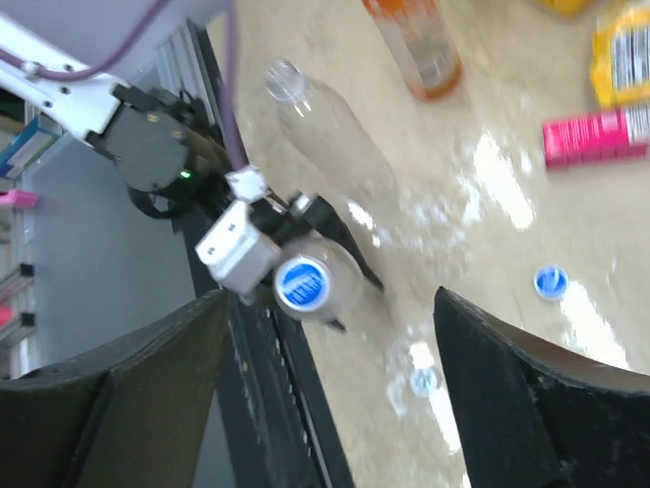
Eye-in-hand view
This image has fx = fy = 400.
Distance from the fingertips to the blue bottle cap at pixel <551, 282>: 29.9cm.
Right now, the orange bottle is 31.6cm from the gripper tips.
